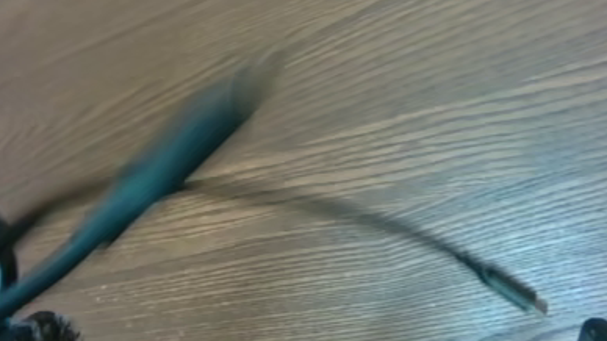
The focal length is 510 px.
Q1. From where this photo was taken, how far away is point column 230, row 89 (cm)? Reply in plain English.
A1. Point column 230, row 89 is at a depth of 47.2 centimetres.

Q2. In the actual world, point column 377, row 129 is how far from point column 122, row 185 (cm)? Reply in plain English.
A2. In the real scene, point column 377, row 129 and point column 122, row 185 are separated by 25.3 centimetres, point to point.

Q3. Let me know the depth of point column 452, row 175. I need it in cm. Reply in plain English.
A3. Point column 452, row 175 has a depth from the camera of 34.7 centimetres.

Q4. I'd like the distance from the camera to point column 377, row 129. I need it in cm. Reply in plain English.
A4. From the lens, point column 377, row 129 is about 38.8 centimetres away.

